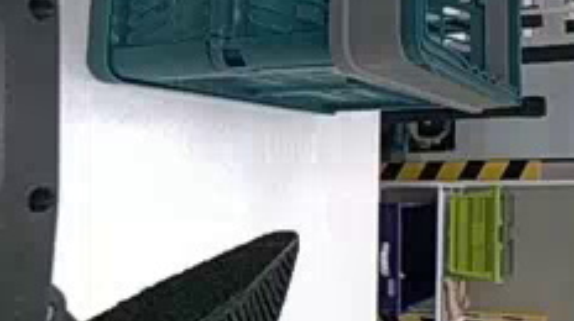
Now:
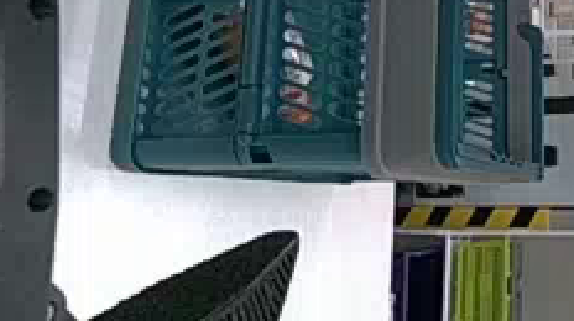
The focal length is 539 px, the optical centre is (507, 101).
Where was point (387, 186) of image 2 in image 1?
[371, 114]
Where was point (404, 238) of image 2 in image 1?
[397, 191]
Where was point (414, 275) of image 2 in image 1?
[407, 225]
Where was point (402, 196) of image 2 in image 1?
[393, 150]
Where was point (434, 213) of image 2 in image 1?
[426, 168]
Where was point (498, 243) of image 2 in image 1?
[490, 193]
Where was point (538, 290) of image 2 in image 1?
[530, 239]
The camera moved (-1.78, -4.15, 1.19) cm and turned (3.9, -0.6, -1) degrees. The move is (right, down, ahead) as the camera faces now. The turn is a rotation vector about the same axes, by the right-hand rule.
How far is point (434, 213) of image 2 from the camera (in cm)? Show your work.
Same point in image 1: (426, 168)
Lens distortion: small
Without the rotation = (426, 168) rotated by (-3.9, 0.6, 1) degrees = (429, 204)
Parallax in y = 204 - 213 = -9 px, too small to triangulate
Depth by eye ≈ 234.0 cm
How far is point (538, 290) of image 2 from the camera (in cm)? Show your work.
Same point in image 1: (530, 239)
Lens distortion: small
Without the rotation = (530, 239) rotated by (-3.9, 0.6, 1) degrees = (533, 279)
Parallax in y = 279 - 290 = -11 px
Pixels from centre = 279 - 101 = 178 px
Depth = (focal length · move down - pixels from centre · move ahead) / parallax = (539 · (-4.15) - 178 · 1.19) / (-11) = (-2236.85 - 211.82) / (-11) = -2448.67 / (-11) = 222.6 cm
